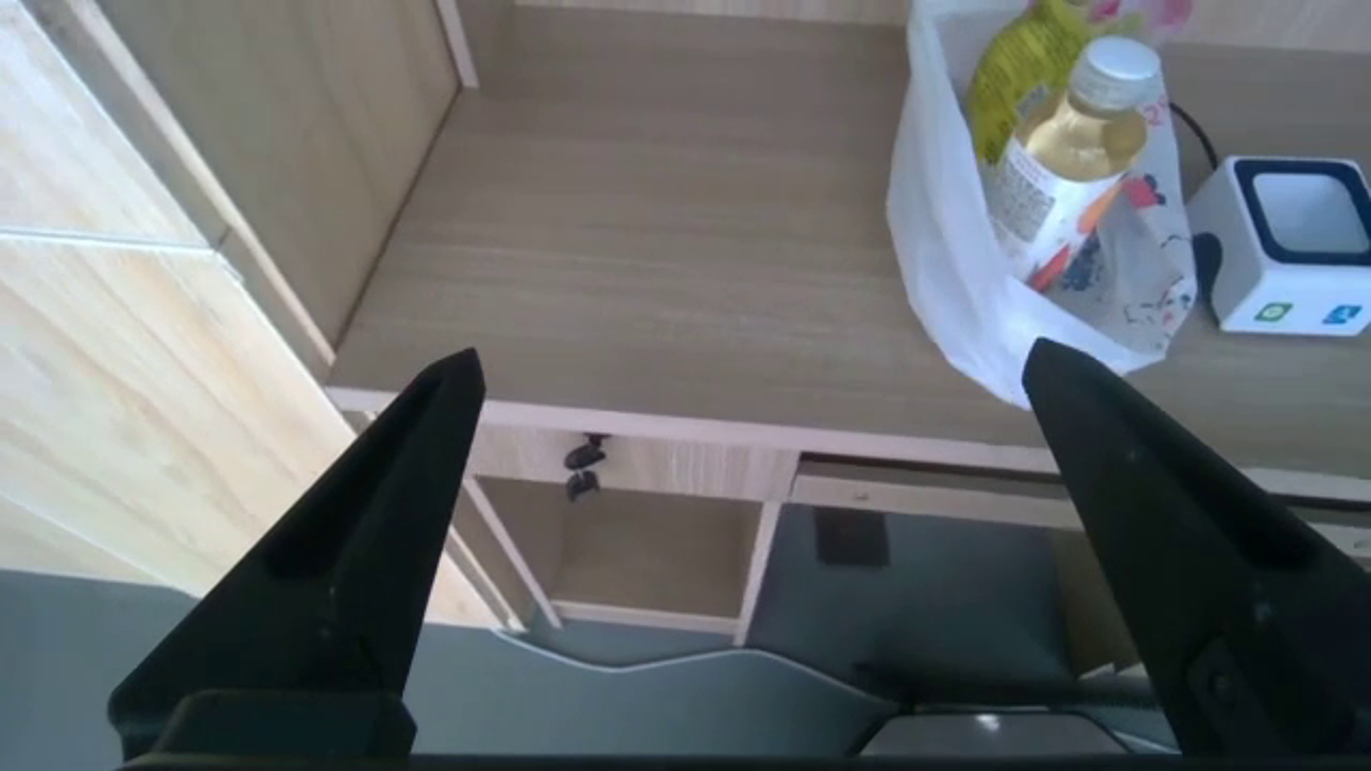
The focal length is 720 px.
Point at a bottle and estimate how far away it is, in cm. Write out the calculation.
Position in the image: (1078, 142)
Opposite edges: (1021, 124), (1119, 185)
Size in the image = √((1119 - 1021)² + (185 - 124)²) = 115 px
Actual size ≈ 6.5 cm
Depth = focal length · actual size / size in the image = 720 · 6.5 / 115 = 40.7 cm
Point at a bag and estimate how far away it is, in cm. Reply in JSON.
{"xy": [1110, 311], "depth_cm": 46.8}
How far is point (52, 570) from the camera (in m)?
1.057
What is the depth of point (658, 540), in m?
1.040
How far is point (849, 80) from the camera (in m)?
0.658
